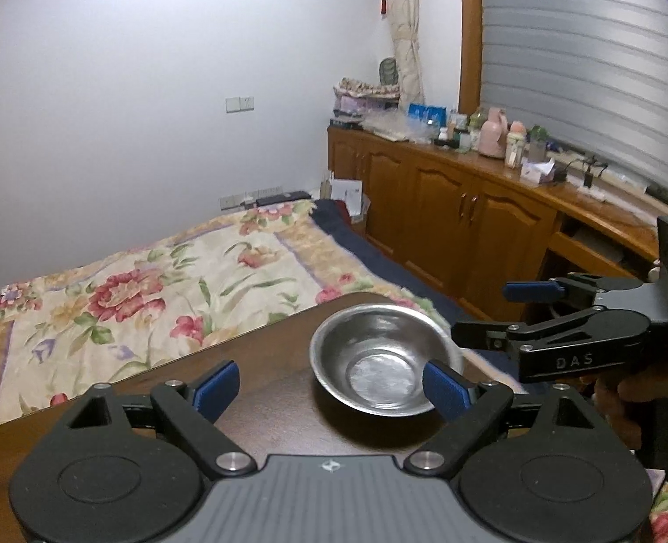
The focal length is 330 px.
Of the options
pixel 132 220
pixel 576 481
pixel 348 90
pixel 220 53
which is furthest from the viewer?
pixel 348 90

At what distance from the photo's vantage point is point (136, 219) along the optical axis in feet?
5.47

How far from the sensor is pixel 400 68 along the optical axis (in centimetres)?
168.9

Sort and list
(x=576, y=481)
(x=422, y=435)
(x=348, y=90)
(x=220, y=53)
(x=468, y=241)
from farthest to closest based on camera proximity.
(x=348, y=90)
(x=220, y=53)
(x=468, y=241)
(x=422, y=435)
(x=576, y=481)

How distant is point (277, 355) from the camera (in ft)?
1.06

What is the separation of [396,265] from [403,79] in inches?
53.22

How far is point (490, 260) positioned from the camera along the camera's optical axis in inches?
49.85

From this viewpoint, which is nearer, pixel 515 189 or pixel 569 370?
pixel 569 370

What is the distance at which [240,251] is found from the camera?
105.5cm

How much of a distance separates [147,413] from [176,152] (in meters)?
1.91

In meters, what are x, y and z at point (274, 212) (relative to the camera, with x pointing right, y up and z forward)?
(-0.231, 0.233, 1.264)

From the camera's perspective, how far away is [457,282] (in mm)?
1478

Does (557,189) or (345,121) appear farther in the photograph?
(345,121)

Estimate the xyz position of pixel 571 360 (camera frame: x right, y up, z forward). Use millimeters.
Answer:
(122, -43, 131)

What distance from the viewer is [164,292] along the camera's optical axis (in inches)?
33.93

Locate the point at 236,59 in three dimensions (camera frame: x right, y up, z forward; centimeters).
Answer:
(-55.5, 122.4, 153.8)

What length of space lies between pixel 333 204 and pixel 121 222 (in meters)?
1.27

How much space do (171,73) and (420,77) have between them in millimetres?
1441

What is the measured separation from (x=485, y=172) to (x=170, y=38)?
5.651ft

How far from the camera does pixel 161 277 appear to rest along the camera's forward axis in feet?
3.04

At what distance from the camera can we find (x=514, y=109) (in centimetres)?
138.9

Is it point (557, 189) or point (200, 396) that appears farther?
point (557, 189)

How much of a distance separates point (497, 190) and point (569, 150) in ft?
1.83
